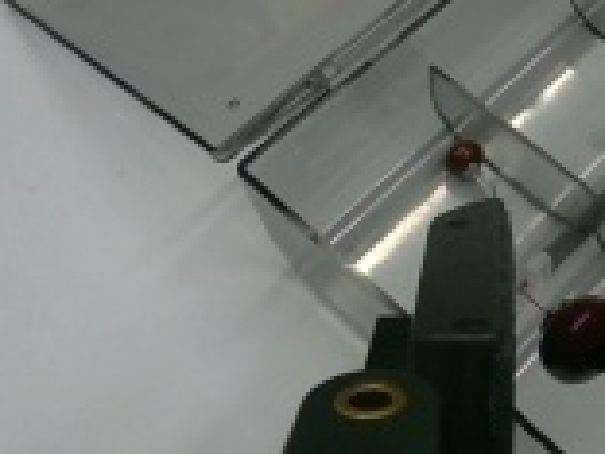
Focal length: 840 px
How far back from the lens is point column 374, row 269? Answer in centimeters. Roughly is fine. Don't use digits.
Answer: twenty-three centimetres
I'd like to know the distance between point column 277, row 36 and point column 114, row 250. Answer in centimeters. Roughly is fine. Don't use digits.
Answer: eight centimetres
Estimate depth: point column 358, row 409. Answer in centimeters. Roughly is fine. Don't use digits.
Answer: eight centimetres
Give me the depth of point column 176, row 265. Answer in centimeters. Roughly is fine. Don't use digits.
Answer: twenty-five centimetres
I want to know how far point column 13, row 370 is from the camera. Answer in centimeters. Roughly is fine. Don't use digits.
Answer: twenty-four centimetres
What is the direct line distance between point column 176, row 265 and point column 358, row 409? Answer in centimeters. Roughly is fine. Don't use digits.
Answer: seventeen centimetres
